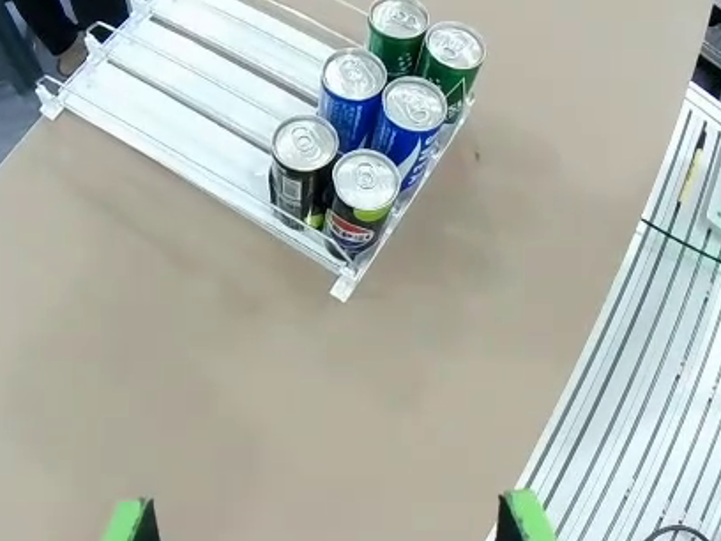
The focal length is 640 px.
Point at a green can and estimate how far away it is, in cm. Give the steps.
Location: (455, 46)
Edge pixels: (421, 58), (474, 80)
Span in pixels = sqrt((474 - 421)^2 + (80 - 58)^2) = 57 px
Actual span ≈ 4.7 cm
Distance = focal length * actual span / span in pixels = 640 * 4.7 / 57 = 52.8 cm
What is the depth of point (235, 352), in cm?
55.6
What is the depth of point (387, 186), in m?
0.47
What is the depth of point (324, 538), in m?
0.52
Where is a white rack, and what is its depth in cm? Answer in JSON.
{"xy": [211, 60], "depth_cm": 63.2}
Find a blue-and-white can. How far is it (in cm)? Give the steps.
Location: (416, 108)
Edge pixels: (377, 124), (436, 143)
Span in pixels = sqrt((436 - 377)^2 + (143 - 124)^2) = 62 px
Actual span ≈ 4.9 cm
Distance = focal length * actual span / span in pixels = 640 * 4.9 / 62 = 50.6 cm
